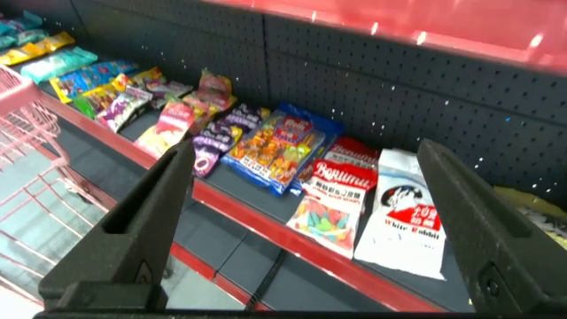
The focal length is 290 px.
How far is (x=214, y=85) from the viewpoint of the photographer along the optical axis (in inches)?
33.46

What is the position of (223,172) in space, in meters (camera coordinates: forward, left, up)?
(0.629, 0.131, -0.025)

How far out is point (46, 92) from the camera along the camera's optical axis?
887 millimetres

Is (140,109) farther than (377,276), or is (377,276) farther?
(140,109)

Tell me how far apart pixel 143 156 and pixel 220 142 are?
19.0 centimetres

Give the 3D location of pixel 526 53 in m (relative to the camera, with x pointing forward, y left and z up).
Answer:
(0.175, -0.145, 0.065)

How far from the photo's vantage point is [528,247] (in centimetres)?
7.4

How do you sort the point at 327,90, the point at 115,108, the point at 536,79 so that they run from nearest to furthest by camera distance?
the point at 536,79 → the point at 327,90 → the point at 115,108

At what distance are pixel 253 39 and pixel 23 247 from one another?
115.8 centimetres

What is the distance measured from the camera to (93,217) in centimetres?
115.5

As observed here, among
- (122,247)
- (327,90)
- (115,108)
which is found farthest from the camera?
(115,108)

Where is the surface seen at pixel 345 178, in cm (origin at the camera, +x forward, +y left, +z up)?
(55.1, -11.5, -3.4)

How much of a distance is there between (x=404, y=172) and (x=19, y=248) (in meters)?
1.36

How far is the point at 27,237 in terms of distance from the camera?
1.11 meters

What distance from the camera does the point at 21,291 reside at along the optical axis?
0.97 m

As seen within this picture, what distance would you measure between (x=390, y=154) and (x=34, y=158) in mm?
1744

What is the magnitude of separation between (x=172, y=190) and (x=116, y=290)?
0.04 m

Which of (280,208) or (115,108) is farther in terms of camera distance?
(115,108)

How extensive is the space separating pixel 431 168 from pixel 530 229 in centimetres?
4.2

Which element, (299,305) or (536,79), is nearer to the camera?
(536,79)

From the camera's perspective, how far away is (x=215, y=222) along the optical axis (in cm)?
100.8

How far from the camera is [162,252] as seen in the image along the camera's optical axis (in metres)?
0.09

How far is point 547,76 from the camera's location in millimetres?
441
